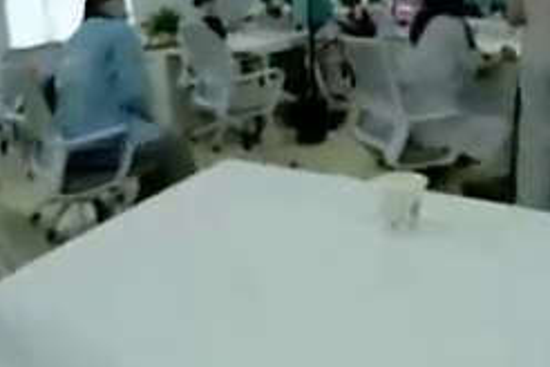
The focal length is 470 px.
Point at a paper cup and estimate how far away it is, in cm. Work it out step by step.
Pixel: (399, 191)
Endpoints: (400, 173), (400, 231)
Size in pixels = 231 − 173 = 58 px
Physical size ≈ 8.7 cm
Distance = focal length × physical size / size in pixels = 470 × 8.7 / 58 = 70.5 cm
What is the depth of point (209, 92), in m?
2.739
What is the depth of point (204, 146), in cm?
339.6
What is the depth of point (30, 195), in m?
2.869
